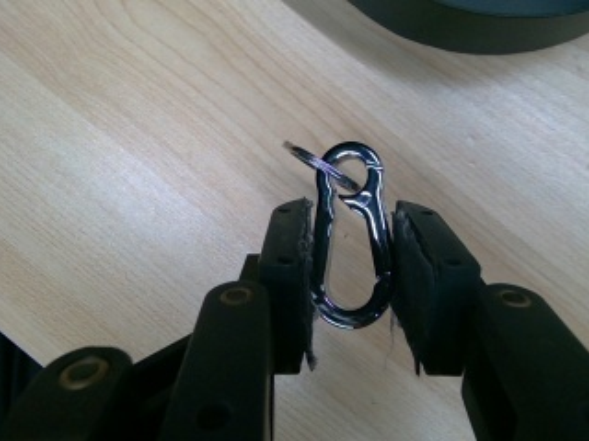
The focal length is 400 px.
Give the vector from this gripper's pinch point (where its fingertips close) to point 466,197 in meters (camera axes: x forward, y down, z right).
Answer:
(0.028, -0.015, 0.046)

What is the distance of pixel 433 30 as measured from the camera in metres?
0.127

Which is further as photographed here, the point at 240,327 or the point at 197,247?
the point at 197,247

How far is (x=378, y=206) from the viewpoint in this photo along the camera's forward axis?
3.77 inches

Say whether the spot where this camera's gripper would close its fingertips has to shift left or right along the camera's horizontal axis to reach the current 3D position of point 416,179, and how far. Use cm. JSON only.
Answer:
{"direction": "right", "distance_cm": 2.8}

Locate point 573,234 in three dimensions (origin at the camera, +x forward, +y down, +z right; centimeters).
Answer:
(13.4, 0.5, 9.8)

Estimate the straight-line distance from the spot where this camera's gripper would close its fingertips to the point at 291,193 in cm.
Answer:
4.5

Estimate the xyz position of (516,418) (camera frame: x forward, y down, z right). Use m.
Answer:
(0.052, 0.027, 0.030)

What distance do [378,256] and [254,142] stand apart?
0.249 feet

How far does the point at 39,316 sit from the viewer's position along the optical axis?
168mm

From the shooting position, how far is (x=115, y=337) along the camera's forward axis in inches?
6.40

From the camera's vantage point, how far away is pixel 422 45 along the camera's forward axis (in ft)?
0.461

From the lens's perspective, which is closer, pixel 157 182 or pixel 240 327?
pixel 240 327

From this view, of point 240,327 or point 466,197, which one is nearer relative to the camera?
point 240,327

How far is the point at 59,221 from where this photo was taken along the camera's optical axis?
0.165 metres

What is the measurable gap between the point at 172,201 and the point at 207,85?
4.6 cm

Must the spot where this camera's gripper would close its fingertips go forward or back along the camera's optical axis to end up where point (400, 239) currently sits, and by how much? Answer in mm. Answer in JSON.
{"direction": "back", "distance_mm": 18}

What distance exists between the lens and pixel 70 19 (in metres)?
0.162

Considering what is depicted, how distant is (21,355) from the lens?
0.579ft

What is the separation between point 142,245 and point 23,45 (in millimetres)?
94

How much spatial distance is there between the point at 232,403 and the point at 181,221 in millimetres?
114

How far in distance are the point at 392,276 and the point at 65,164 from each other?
138 mm

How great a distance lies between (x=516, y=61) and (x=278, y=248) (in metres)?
0.115

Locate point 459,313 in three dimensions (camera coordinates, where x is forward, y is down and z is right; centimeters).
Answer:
(7.4, 1.8, 3.1)

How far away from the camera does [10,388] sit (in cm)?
18.0
